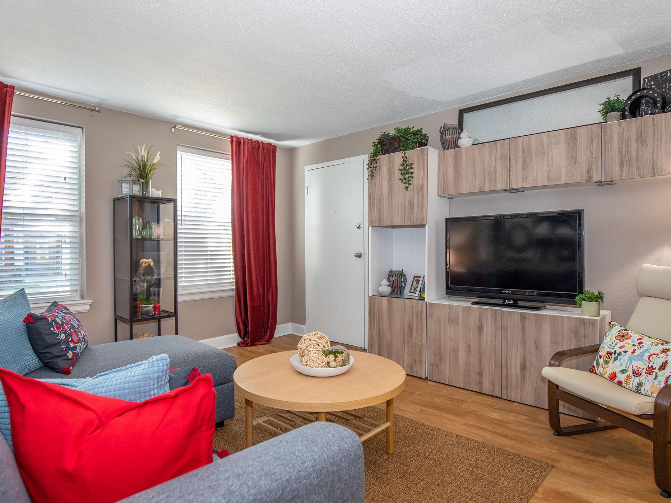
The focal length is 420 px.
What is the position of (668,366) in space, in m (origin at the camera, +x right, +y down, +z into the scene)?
(1.74, 0.60, 2.32)

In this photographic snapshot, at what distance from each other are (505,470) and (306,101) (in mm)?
3123

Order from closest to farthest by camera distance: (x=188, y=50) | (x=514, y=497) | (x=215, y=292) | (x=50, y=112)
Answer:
1. (x=514, y=497)
2. (x=188, y=50)
3. (x=50, y=112)
4. (x=215, y=292)

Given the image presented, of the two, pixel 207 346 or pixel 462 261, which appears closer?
pixel 207 346

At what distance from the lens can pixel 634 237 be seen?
317cm

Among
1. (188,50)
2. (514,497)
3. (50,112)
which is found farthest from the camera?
(50,112)

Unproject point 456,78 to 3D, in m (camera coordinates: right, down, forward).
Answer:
(0.94, -1.36, 3.34)

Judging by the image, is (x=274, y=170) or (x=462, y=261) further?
(x=274, y=170)

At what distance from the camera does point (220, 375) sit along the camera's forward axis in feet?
8.53

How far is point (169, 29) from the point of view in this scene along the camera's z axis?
2438 millimetres

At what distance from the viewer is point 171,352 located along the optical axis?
2523 mm

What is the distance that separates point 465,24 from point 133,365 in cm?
257

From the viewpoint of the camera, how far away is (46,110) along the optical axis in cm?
334

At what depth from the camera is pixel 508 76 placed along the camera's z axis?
10.9 ft

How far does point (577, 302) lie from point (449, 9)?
2160mm

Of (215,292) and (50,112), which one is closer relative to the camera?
(50,112)

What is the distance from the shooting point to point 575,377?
8.21 feet

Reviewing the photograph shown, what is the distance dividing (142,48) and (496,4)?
2.16 metres

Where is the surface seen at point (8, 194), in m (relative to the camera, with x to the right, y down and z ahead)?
(-2.61, -0.46, 3.16)

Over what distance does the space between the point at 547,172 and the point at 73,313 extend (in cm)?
406

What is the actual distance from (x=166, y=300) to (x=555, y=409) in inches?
126

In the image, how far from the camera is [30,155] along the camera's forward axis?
328 cm

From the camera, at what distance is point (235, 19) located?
2.37m
